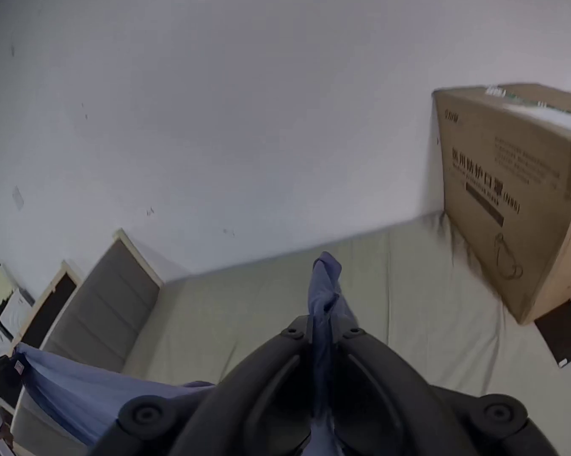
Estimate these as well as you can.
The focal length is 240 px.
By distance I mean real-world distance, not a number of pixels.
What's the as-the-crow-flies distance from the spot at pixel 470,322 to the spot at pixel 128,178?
Roughly 136.0 centimeters.
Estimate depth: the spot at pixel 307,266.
Roughly 92.5 centimeters.
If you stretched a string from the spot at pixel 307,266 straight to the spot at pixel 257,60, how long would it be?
Roughly 76.0 centimeters.
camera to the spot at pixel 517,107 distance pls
Roughly 32.5 centimeters.
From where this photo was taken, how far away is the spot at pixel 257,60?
Roughly 64.2 centimeters.
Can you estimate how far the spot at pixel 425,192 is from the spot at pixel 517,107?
Roughly 53.6 centimeters.
